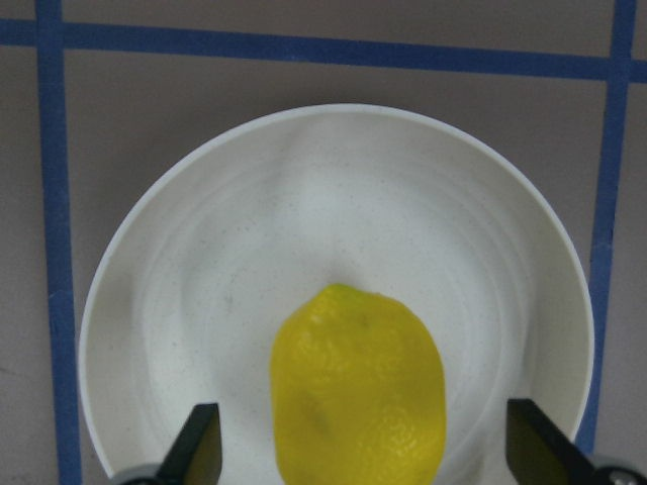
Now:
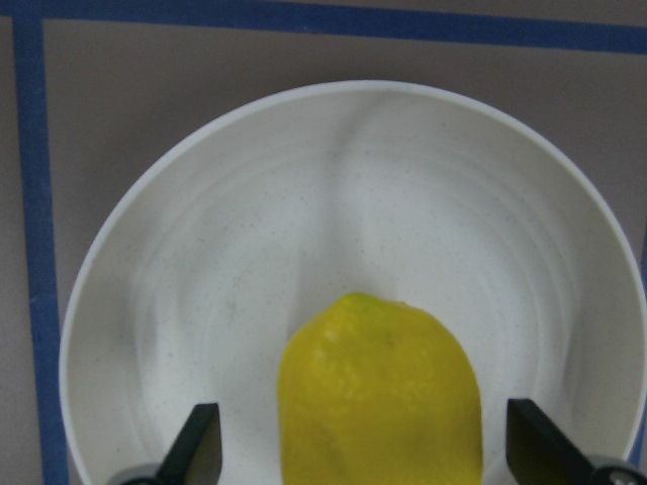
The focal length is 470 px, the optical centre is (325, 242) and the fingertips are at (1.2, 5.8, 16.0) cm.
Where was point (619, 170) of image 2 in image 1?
[567, 180]
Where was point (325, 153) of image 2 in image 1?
[310, 165]
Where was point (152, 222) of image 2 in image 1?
[159, 226]
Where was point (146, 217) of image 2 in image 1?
[154, 222]
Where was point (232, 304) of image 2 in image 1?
[229, 298]
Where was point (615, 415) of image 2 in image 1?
[567, 393]
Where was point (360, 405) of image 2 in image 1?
[340, 375]
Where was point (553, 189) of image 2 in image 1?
[507, 196]
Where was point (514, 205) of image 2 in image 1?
[475, 210]
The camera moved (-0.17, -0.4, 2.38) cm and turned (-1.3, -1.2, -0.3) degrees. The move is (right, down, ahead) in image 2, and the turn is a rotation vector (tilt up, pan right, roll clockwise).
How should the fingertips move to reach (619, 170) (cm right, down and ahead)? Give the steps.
In image 1: (567, 180)
Lens distortion: small
With the camera's turn undone = (567, 180) rotated by (1.3, 1.2, 0.3) degrees = (581, 170)
Shift in x = 581 - 619 = -38 px
Pixels from centre = 581 - 325 = 256 px
Depth = (focal length × move right - pixels from centre × move ahead) / shift = (470 × (-0.17) - 256 × 2.38) / (-38) = (-79.9 - 609.28) / (-38) = -689.18 / (-38) = 18.1 cm
Right of the camera = (x - centre x) × depth / focal length = (619 - 325) × 18.1 / 470 = 11.3 cm
Down from the camera = (y - centre y) × depth / focal length = (170 - 242) × 18.1 / 470 = -2.8 cm
From the fingertips = (right, down, depth) - fingertips = (11.3, -2.8, 18.1) - (1.2, 5.8, 16.0) = (10.1, -8.6, 2.1) cm
Between the fingers? no
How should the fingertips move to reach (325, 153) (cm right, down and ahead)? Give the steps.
In image 1: (310, 165)
Lens distortion: small
With the camera's turn undone = (310, 165) rotated by (1.3, 1.2, 0.3) degrees = (320, 154)
Shift in x = 320 - 325 = -5 px, too small to triangulate
Depth by eye ≈ 16.3 cm
Right of the camera = (x - centre x) × depth / focal length = (325 - 325) × 16.3 / 470 = 0.0 cm
Down from the camera = (y - centre y) × depth / focal length = (153 - 242) × 16.3 / 470 = -3.1 cm
From the fingertips = (right, down, depth) - fingertips = (0.0, -3.1, 16.3) - (1.2, 5.8, 16.0) = (-1.2, -8.9, 0.3) cm
Between the fingers? no
